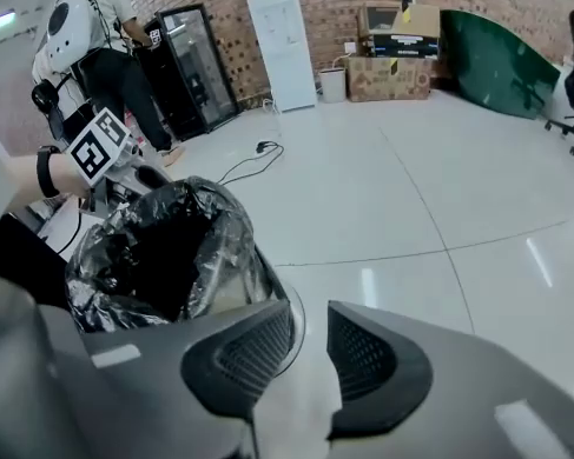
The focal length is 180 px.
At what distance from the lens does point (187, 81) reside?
1.069m

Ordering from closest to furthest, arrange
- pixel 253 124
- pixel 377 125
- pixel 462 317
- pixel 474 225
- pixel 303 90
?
pixel 462 317 → pixel 474 225 → pixel 377 125 → pixel 303 90 → pixel 253 124

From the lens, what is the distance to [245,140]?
1.029 m

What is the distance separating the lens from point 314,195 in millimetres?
570

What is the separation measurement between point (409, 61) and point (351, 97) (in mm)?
499

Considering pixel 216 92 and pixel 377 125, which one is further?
pixel 216 92

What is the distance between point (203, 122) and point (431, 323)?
183.8 cm

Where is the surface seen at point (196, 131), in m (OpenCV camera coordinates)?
(-0.836, -0.857, 1.391)

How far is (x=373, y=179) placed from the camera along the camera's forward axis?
21.40 inches

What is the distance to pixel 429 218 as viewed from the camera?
39.9cm

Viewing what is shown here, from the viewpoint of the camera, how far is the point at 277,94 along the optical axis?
1089mm

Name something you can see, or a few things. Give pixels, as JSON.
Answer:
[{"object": "black cabinet", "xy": [198, 62]}]

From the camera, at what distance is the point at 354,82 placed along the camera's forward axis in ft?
3.079

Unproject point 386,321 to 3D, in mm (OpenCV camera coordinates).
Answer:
(47, 46, 73)

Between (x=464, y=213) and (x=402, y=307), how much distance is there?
35.2cm

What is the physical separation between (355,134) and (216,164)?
756 mm

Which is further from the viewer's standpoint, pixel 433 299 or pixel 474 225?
pixel 474 225

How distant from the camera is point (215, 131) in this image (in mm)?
1368
